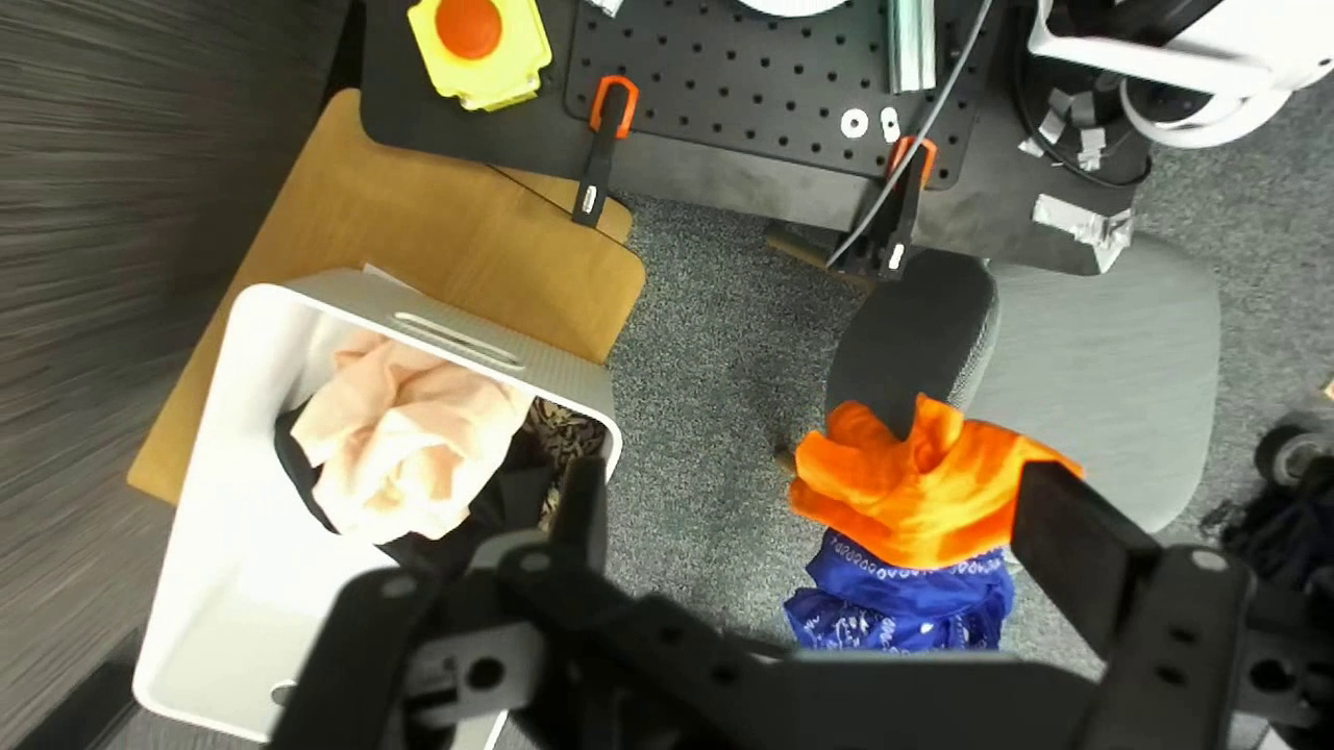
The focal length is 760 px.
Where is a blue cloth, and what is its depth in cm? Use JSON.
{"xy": [878, 607], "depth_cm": 67.4}
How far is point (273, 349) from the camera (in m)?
0.63
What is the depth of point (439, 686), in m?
0.11
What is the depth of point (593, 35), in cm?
55.2
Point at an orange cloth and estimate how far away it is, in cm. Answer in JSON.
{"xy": [914, 496], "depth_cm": 61.2}
